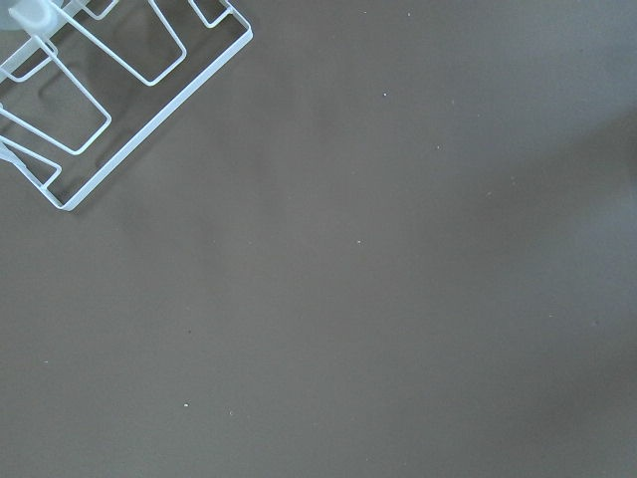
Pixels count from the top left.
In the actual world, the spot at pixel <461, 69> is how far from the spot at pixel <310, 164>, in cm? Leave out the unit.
16.1
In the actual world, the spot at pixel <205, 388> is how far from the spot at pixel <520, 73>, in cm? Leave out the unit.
39.1
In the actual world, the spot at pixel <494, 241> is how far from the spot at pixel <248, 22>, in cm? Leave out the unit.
29.2
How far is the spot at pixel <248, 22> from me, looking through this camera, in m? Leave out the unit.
0.415
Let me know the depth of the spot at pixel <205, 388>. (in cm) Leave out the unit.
39.4
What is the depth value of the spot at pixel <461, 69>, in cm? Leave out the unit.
41.4
